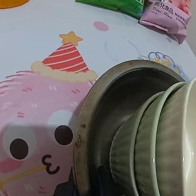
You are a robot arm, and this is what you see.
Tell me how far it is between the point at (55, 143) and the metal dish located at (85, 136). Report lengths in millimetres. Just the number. 56
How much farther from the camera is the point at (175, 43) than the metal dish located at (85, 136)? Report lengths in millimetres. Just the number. 215
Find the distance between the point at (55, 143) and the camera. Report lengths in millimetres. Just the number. 136
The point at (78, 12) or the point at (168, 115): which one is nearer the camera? point at (168, 115)
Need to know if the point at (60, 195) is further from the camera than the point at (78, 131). Nope.
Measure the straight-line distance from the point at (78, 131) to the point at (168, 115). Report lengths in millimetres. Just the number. 57
